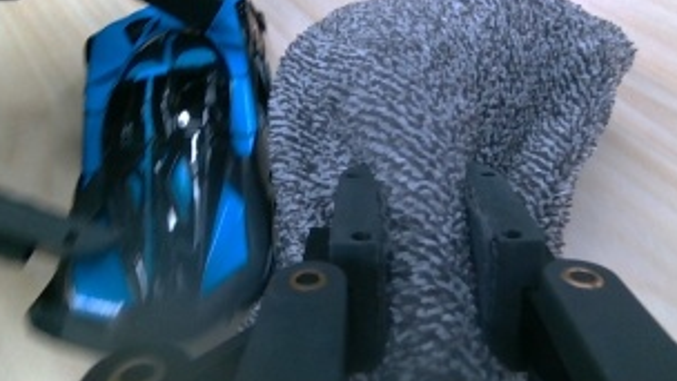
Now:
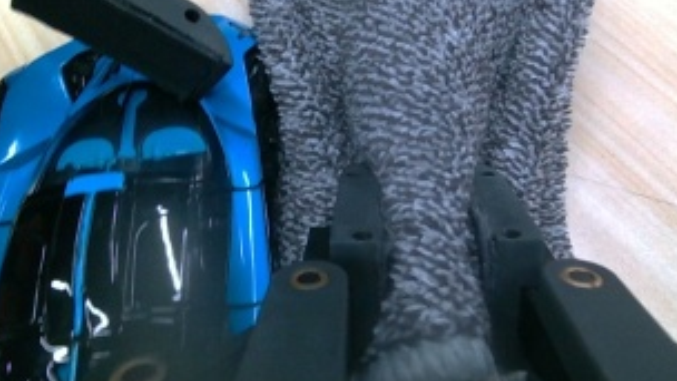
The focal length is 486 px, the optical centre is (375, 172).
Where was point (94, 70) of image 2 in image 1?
[144, 27]
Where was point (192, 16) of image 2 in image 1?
out of view
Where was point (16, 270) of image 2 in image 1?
[112, 122]
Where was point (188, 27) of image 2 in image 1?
out of view
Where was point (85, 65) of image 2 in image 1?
[139, 28]
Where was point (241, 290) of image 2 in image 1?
[238, 126]
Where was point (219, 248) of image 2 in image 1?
[224, 104]
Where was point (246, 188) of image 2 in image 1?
[238, 76]
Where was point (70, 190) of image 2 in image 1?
[138, 78]
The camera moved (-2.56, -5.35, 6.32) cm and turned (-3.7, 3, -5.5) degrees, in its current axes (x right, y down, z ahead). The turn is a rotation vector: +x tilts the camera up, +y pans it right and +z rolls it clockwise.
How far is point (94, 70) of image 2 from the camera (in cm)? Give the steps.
In image 1: (144, 27)
Lens distortion: small
Without the rotation = (144, 27) rotated by (3.7, -3, 5.5) degrees = (124, -36)
Shift in y = -36 - 70 = -106 px
Pixels from centre = -36 - 172 = -208 px
Depth = (focal length * move down - pixels from centre * move ahead) / shift = (486 * (-5.35) - (-208) * 6.32) / (-106) = (-2600.1 - (-1314.56)) / (-106) = -1285.54 / (-106) = 12.1 cm
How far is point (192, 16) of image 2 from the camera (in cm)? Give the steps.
In image 1: out of view, so can't triangulate
Depth by eye: about 9.8 cm
